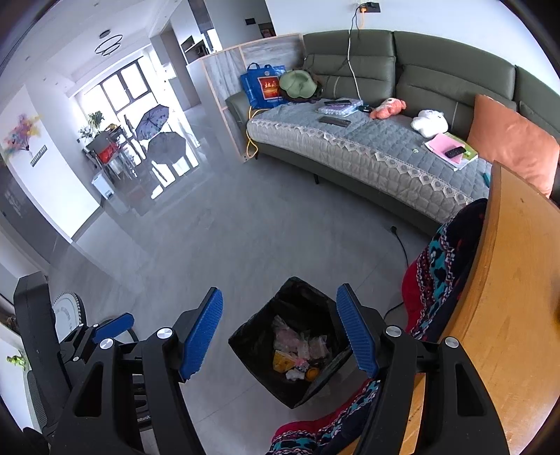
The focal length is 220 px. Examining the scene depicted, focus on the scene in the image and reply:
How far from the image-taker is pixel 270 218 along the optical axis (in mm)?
1278

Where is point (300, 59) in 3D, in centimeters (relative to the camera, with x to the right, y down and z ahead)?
(19.2, -159.9, 144.9)

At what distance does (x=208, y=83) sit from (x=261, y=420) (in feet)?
6.421

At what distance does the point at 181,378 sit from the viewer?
0.060m

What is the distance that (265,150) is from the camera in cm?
141.5

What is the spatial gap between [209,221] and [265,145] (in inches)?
25.27

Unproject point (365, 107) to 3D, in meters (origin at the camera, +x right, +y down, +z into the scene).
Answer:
(0.518, -0.772, 1.044)

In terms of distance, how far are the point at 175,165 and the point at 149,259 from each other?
140.5 centimetres

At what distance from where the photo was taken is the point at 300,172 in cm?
147.6

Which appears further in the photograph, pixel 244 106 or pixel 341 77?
pixel 244 106

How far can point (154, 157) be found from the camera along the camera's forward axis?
9.020 ft

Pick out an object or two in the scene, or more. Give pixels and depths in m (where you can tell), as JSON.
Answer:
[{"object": "wooden table", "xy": [507, 298]}, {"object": "green sofa", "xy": [368, 147], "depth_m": 0.786}, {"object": "orange cushion", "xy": [515, 139]}]

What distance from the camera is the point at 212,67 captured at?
3.669ft

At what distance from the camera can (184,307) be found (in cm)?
103.5

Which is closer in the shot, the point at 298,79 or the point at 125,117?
the point at 298,79

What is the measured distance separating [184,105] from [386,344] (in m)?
5.433

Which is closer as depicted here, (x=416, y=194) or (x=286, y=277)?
(x=416, y=194)

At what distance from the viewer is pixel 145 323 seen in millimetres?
1020
